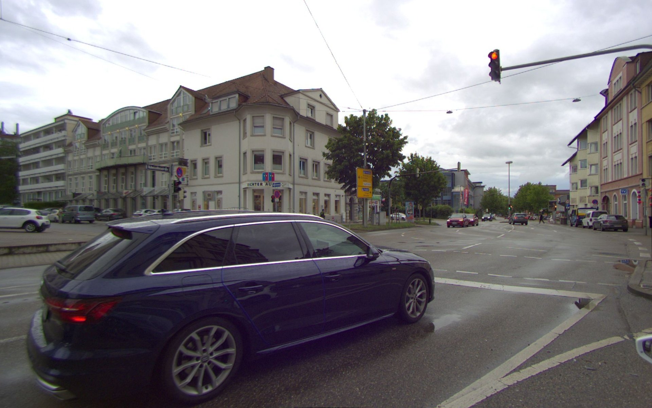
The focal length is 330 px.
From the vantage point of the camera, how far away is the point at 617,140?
3801 cm

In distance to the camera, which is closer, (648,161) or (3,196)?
(648,161)

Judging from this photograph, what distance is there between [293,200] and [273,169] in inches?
178

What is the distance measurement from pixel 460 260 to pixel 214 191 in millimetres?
31107

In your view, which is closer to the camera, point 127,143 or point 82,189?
point 127,143

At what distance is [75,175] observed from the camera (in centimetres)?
5548

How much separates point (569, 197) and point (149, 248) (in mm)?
73408

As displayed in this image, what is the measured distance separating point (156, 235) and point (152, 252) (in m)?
0.12

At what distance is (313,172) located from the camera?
3926cm

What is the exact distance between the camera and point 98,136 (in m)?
51.2

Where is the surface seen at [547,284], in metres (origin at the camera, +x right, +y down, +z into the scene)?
(4.33, 1.48, 6.60)

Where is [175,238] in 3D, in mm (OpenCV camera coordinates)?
(-1234, 251, 2704)

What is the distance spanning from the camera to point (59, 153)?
5803 centimetres

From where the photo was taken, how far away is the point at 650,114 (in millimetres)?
29817

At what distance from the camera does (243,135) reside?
3236 centimetres

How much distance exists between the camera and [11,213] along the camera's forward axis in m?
21.0

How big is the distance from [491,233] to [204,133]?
30.4m

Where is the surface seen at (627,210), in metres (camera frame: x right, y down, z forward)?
(32.02, 0.42, 35.82)

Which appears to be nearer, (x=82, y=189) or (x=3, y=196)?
(x=82, y=189)

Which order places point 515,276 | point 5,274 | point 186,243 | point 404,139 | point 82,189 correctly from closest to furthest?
point 186,243
point 515,276
point 5,274
point 404,139
point 82,189

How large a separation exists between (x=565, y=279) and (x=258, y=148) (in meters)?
28.3

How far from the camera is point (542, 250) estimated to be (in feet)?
39.5

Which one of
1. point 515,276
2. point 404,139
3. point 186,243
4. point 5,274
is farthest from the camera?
point 404,139
